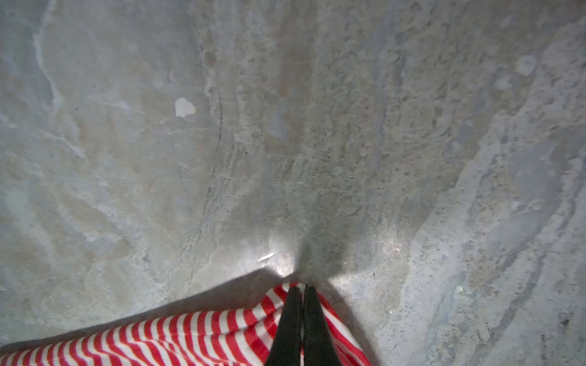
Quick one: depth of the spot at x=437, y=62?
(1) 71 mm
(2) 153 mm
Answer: (1) 71 mm
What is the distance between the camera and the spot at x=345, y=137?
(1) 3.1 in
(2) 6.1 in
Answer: (1) 3.1 in
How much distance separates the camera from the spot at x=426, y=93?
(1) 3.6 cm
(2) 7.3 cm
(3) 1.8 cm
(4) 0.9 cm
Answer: (2) 7.3 cm
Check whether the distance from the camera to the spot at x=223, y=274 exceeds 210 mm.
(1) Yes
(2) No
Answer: (2) No
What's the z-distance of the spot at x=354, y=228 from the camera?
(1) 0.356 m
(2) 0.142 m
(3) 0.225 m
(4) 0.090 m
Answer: (4) 0.090 m
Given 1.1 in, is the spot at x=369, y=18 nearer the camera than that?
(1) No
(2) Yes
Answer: (1) No
